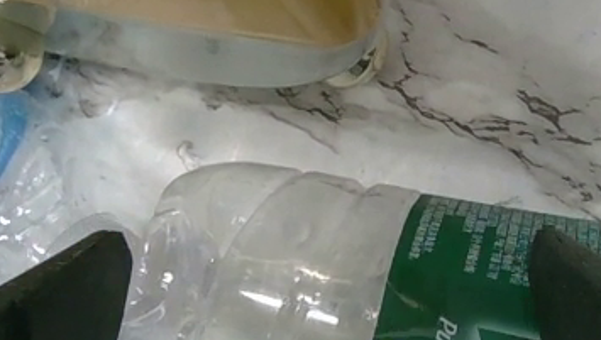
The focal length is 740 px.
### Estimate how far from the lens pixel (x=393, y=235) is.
Approximately 160 mm.

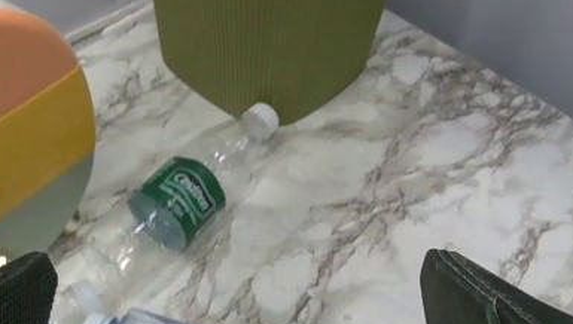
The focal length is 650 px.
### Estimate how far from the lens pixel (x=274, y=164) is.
Approximately 641 mm.

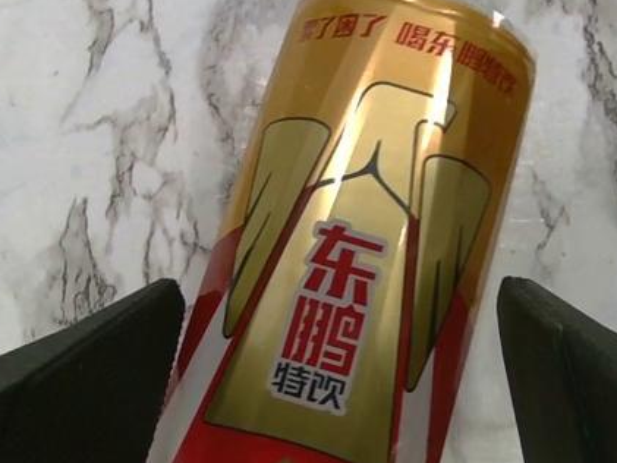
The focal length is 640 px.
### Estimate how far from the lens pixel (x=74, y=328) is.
Approximately 114 mm.

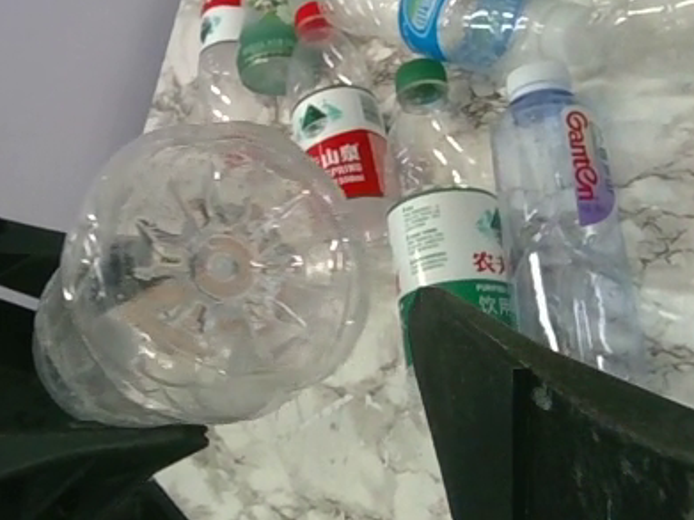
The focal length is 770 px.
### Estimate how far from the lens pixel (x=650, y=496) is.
Approximately 75 mm.

